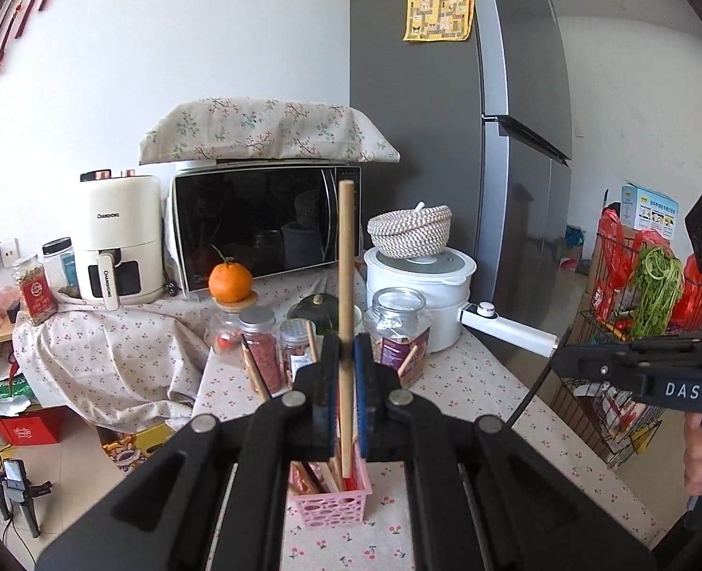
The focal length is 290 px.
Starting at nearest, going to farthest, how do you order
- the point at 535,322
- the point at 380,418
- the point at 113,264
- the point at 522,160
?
the point at 380,418
the point at 113,264
the point at 522,160
the point at 535,322

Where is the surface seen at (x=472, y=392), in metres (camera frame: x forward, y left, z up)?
(0.466, -0.218, -0.196)

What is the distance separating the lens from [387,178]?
0.86 metres

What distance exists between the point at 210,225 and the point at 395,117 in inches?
24.40

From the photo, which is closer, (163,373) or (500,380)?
(500,380)

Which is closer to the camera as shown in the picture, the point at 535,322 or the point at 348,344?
the point at 348,344

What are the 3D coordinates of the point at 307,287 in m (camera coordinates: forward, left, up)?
(0.754, 0.113, -0.004)

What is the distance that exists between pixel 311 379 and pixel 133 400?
0.68 m

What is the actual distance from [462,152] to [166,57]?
0.90 meters

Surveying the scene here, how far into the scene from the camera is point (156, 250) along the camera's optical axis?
21.54 inches

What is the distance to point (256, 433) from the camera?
0.07 metres

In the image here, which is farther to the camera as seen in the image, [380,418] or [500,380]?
[500,380]

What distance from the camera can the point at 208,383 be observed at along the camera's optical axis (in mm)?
463

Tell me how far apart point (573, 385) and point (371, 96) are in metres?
1.04

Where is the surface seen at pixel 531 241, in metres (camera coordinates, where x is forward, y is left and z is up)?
(0.759, -0.555, 0.126)

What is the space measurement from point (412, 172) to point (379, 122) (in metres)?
0.22

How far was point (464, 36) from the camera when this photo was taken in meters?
0.48

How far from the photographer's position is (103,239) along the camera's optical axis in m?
0.43

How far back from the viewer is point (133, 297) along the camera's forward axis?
0.51 meters

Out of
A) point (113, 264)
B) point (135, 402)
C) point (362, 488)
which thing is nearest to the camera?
point (362, 488)

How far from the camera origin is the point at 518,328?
1.524ft

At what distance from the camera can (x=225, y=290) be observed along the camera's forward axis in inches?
18.70

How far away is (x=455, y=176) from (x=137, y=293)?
80.8cm
